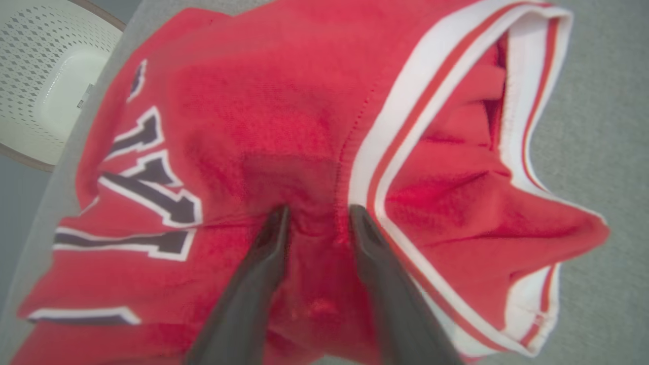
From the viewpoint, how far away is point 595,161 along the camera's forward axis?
0.410ft

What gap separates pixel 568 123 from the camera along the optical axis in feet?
0.407

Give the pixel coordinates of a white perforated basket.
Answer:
(45,75)

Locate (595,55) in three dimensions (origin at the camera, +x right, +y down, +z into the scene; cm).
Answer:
(15.5, -8.0, 13.2)

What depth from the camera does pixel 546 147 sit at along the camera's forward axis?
0.120 metres

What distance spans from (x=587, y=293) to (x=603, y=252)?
0.92 inches

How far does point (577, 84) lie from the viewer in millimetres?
128

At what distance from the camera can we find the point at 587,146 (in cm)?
12.5

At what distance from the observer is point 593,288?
0.394ft

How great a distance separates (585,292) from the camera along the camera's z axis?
119 mm

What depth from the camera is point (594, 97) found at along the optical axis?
12.9 cm

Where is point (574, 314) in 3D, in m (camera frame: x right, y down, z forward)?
(0.125, 0.060, 0.118)
